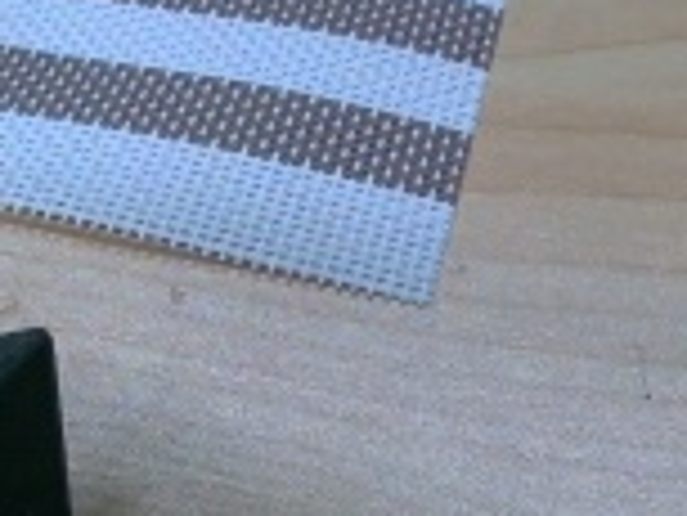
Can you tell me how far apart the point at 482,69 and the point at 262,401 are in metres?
0.055

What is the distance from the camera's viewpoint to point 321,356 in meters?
0.110

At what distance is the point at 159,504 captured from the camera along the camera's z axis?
10.1 centimetres

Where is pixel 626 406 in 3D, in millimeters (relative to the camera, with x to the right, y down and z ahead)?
(31, 16, 106)

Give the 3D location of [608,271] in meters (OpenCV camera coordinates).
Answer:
(0.032, 0.002, 0.115)

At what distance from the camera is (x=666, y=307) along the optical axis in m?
0.112

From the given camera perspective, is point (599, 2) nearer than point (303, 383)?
No

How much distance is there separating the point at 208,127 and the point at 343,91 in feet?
0.060

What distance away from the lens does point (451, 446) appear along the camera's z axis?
4.09 inches

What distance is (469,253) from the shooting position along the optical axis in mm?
117

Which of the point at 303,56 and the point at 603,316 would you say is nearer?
the point at 603,316

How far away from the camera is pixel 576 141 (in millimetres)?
125

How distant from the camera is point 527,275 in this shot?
0.377 ft

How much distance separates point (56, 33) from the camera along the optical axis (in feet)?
0.449

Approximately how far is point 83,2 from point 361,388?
0.071 meters

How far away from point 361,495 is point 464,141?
0.160ft

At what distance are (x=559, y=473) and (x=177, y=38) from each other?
78 mm

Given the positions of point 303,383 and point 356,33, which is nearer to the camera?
point 303,383

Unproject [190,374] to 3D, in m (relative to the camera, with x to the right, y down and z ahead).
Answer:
(-0.017, 0.013, 0.109)

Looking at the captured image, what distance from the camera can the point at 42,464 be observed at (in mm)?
81

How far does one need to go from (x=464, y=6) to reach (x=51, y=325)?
2.79 inches
